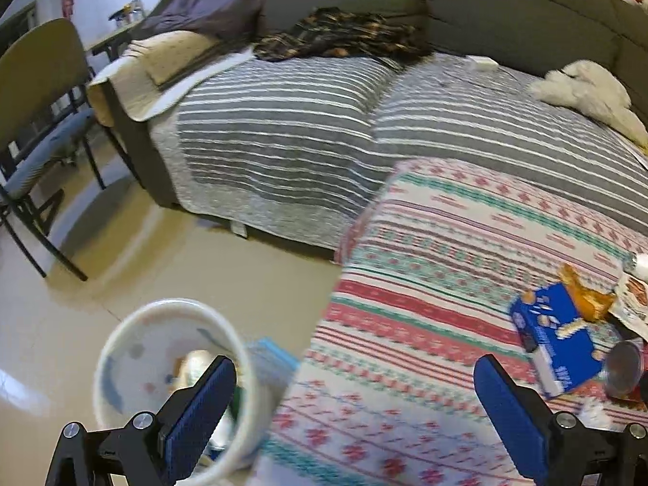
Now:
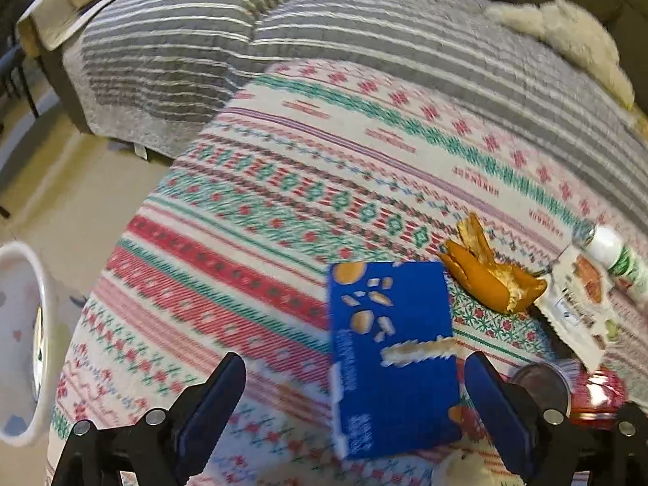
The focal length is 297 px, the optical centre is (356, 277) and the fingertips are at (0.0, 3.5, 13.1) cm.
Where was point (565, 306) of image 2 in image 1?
[627, 310]
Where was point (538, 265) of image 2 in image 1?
[605, 289]
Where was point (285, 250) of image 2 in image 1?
[473, 299]
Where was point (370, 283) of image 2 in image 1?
[539, 301]
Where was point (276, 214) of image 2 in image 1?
[460, 277]
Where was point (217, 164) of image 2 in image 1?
[405, 243]
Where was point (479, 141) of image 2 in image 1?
[556, 213]
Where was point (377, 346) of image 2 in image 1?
[554, 330]
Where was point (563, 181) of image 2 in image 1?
[610, 228]
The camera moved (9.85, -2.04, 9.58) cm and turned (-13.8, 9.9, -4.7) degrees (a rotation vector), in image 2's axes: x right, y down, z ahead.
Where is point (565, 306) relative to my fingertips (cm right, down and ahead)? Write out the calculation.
In image 1: (627, 310)
Lens distortion: too large to triangulate
Depth ≈ 15.6 cm
Right of the camera ≈ 13.5 cm
Down from the camera ≈ 1.9 cm
Offset = (right, down, depth) − fingertips = (13.5, 1.9, 15.6) − (0.0, 3.5, 13.1) = (13.5, -1.6, 2.5) cm
Is that point where the fingertips would close? no
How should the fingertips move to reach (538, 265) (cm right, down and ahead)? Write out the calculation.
In image 1: (605, 289)
Lens distortion: too large to triangulate
Depth ≈ 19.0 cm
Right of the camera ≈ 13.4 cm
Down from the camera ≈ -0.9 cm
Offset = (right, down, depth) − fingertips = (13.4, -0.9, 19.0) − (0.0, 3.5, 13.1) = (13.4, -4.4, 5.9) cm
Is that point where the fingertips would close? no
